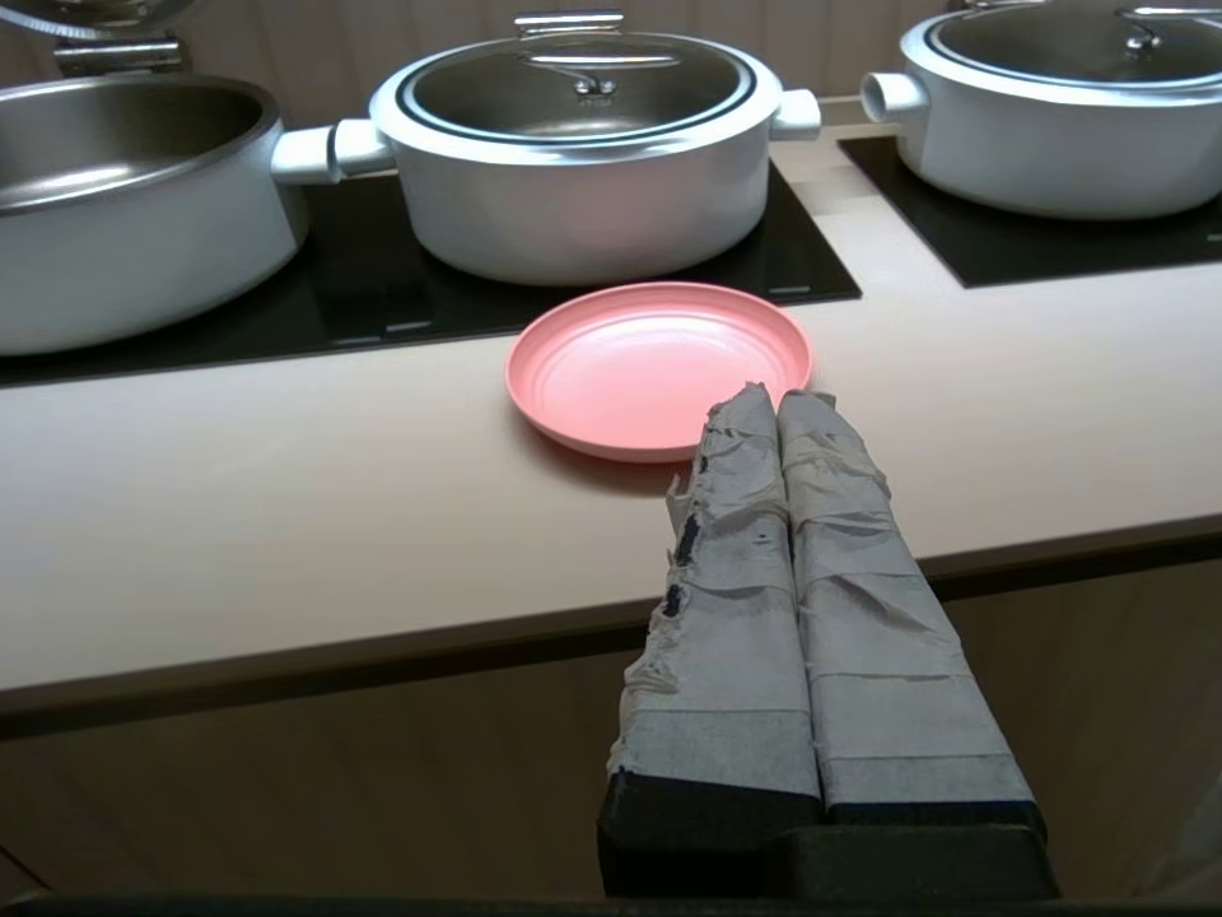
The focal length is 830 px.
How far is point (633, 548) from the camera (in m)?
0.438
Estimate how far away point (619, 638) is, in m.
0.435
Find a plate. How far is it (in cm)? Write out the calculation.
Position in the image: (654, 364)
Opposite edges: (504, 372), (812, 372)
Span in the image = 812 − 504 = 308 px
Physical span ≈ 19.4 cm
Depth = focal length × physical span / span in the image = 830 × 19.4 / 308 = 52.3 cm
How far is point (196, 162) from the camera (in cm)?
57.7
